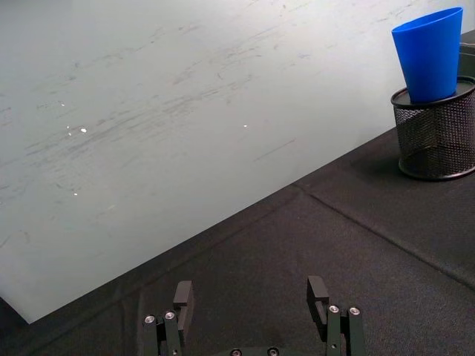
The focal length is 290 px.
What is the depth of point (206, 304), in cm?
30.4
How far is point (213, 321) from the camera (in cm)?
28.1
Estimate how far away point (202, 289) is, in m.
0.326
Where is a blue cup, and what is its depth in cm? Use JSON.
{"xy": [426, 41], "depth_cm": 28.8}
